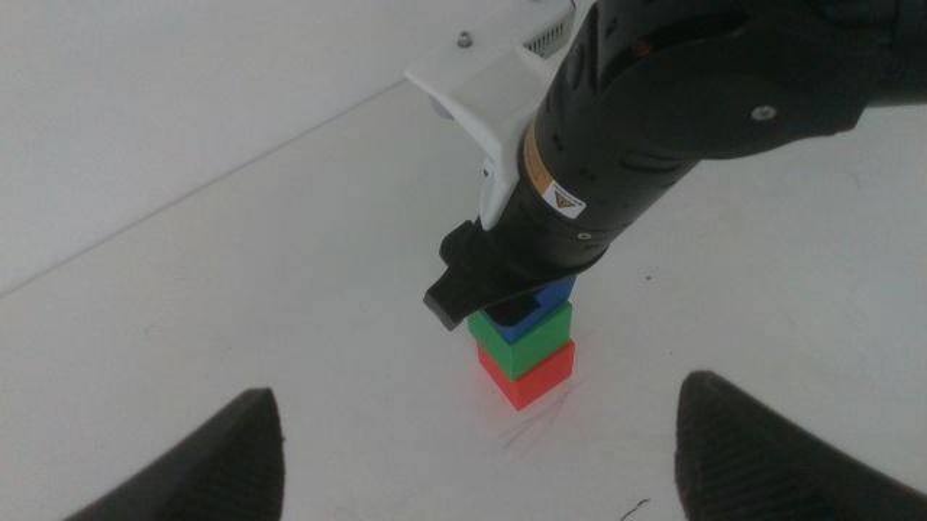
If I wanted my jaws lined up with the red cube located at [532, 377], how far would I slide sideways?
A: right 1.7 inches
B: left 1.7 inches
A

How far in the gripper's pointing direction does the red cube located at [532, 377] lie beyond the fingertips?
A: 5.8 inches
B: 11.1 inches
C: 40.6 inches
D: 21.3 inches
B

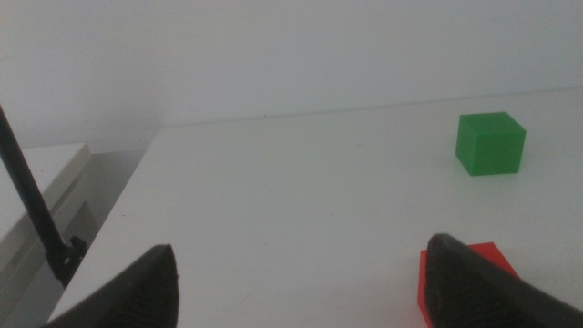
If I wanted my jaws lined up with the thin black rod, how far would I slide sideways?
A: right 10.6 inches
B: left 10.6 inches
B

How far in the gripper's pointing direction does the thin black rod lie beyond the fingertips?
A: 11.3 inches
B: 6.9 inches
A

